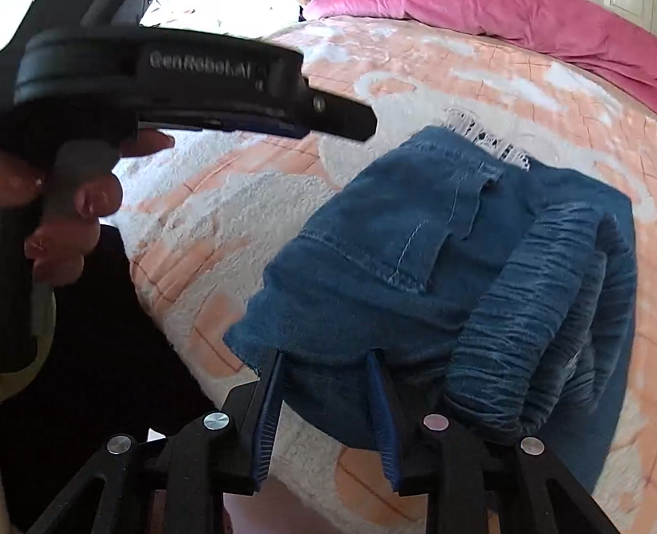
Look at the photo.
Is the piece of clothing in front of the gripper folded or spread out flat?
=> Folded up
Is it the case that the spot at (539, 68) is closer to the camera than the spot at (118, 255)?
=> No
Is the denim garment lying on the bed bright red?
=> No, the denim garment is blue.
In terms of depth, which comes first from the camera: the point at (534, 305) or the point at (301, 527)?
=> The point at (534, 305)
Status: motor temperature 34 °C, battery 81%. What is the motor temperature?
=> 34 °C
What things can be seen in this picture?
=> Folded denim clothing, patterned bedspread, pink fabric, black gripper jaws, another black handheld device, a hand
